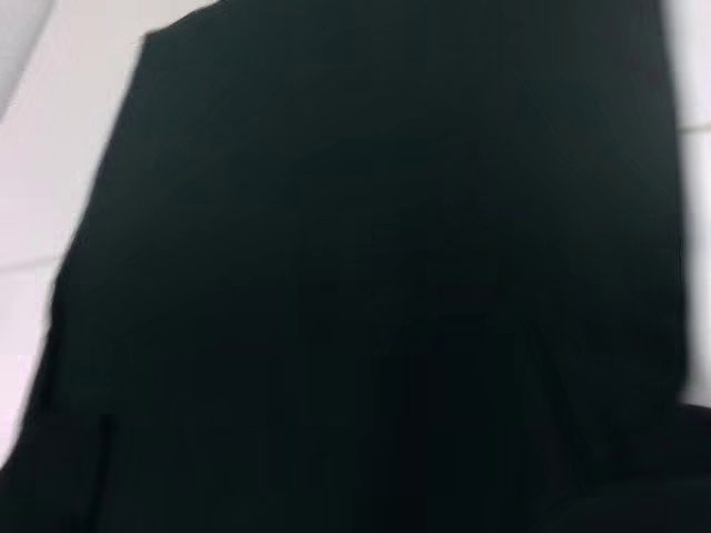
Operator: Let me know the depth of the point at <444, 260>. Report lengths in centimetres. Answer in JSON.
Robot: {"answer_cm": 38}
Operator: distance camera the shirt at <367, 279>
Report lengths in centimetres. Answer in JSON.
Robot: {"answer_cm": 41}
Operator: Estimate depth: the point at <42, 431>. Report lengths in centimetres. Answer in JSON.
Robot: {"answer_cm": 51}
